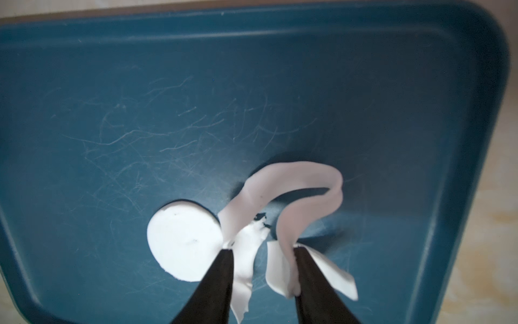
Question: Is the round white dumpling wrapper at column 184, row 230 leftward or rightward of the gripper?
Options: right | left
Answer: left

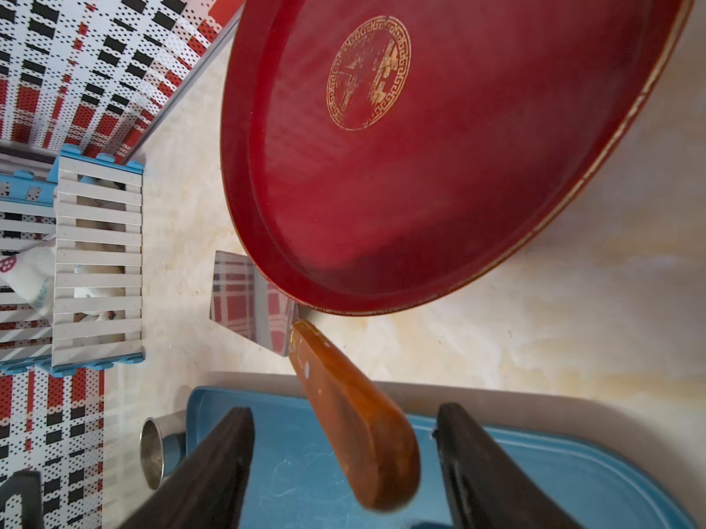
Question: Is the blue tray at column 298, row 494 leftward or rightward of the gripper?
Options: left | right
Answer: left

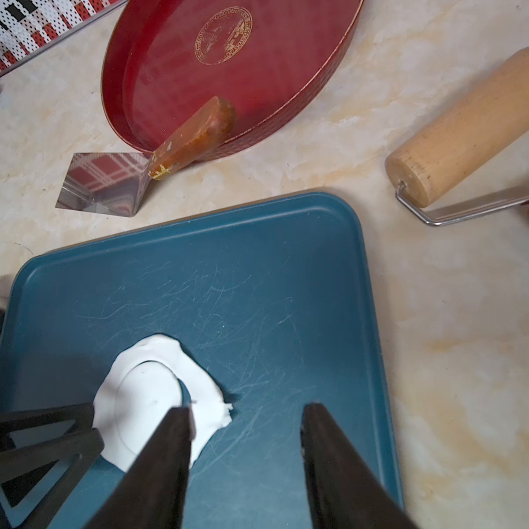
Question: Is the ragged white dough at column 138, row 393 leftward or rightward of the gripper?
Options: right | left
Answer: left

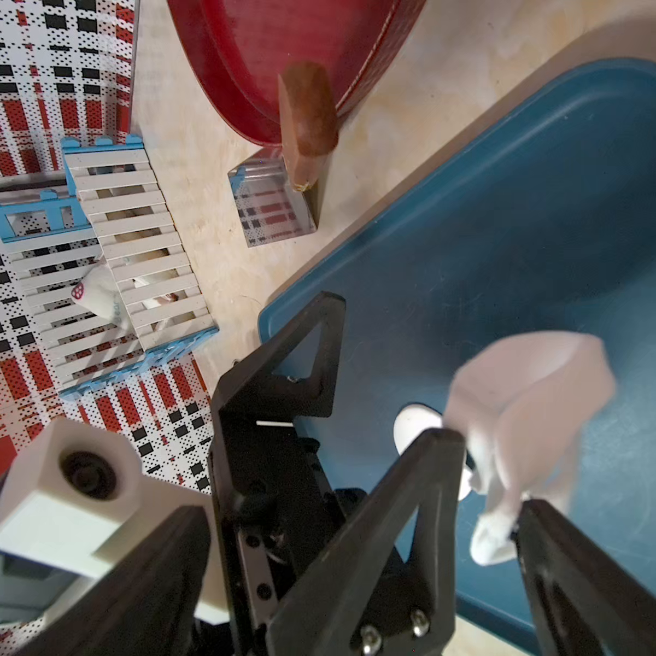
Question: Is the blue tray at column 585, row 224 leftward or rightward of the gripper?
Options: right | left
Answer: right

